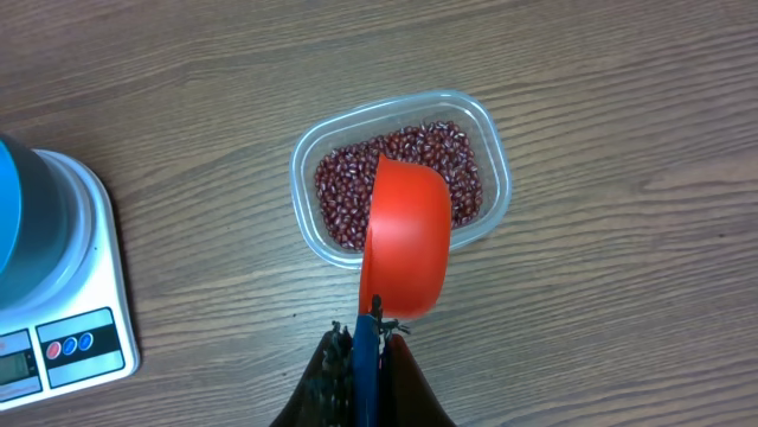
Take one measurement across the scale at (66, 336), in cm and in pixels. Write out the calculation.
True span ≈ 20.5 cm
Edge pixels: (69, 158), (69, 392)
Span in the image = 392 − 158 = 234 px
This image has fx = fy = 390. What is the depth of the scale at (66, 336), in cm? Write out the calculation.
Depth = focal length × true span / span in the image = 390 × 20.5 / 234 = 34.2 cm
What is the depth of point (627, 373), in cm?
32.4
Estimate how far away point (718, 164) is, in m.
0.347
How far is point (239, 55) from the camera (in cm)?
38.2
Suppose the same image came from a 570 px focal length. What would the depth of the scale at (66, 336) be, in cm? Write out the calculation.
Depth = focal length × true span / span in the image = 570 × 20.5 / 234 = 49.9 cm
